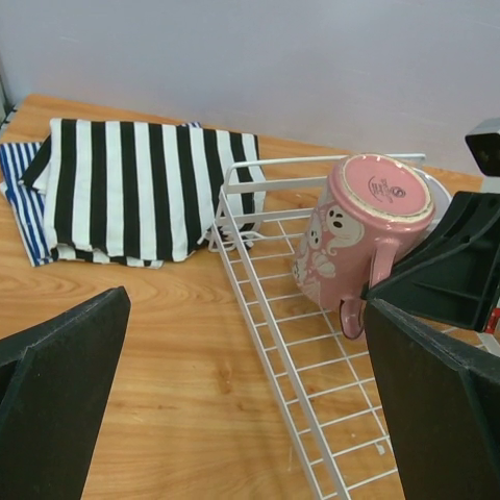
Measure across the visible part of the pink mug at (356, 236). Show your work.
Physical size ≈ 13.6 cm
Edge pixels: (316, 302), (401, 163)
Size in the image = √((401 - 316)² + (302 - 163)²) = 163 px
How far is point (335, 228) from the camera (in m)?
0.313
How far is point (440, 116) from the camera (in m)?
0.646
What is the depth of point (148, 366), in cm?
40.2
